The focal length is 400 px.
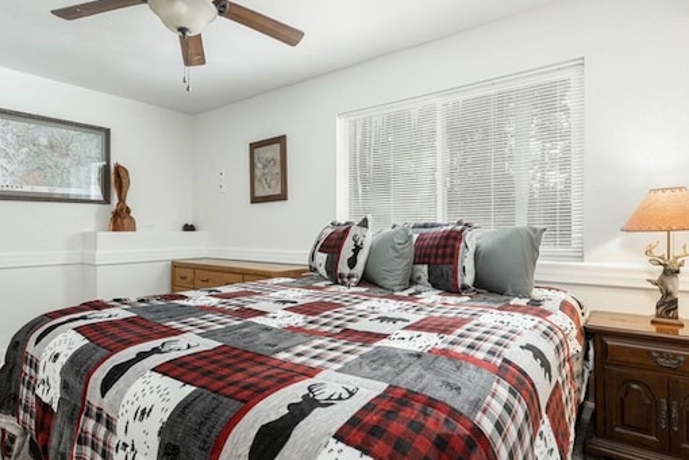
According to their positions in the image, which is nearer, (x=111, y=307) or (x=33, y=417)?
(x=33, y=417)

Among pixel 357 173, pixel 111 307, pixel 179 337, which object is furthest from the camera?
pixel 357 173

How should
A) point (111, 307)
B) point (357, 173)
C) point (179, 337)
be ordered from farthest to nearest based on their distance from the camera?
point (357, 173) → point (111, 307) → point (179, 337)

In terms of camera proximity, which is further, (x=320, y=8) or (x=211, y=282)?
(x=211, y=282)

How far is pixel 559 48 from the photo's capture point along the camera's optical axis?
253 centimetres

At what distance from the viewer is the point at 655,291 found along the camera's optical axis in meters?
2.18

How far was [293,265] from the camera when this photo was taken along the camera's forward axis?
3.84 m

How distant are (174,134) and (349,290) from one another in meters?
3.48

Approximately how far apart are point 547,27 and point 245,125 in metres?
2.98

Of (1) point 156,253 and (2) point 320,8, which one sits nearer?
(2) point 320,8

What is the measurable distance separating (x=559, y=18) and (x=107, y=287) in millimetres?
4338

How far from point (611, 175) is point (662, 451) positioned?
141 cm

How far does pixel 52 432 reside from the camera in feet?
4.13

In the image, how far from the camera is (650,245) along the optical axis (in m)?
2.14

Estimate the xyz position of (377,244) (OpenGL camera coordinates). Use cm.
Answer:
(21, -9, -253)

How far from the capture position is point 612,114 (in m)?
2.34

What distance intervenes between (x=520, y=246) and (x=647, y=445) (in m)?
1.02

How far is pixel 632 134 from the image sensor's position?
2.28m

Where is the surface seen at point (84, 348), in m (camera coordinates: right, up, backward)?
(-0.85, -0.39, -1.29)

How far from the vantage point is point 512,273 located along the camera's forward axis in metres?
2.12

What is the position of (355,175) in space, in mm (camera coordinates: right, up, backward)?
(98, 483, -3551)

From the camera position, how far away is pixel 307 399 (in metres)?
0.85

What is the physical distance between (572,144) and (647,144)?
1.26 feet
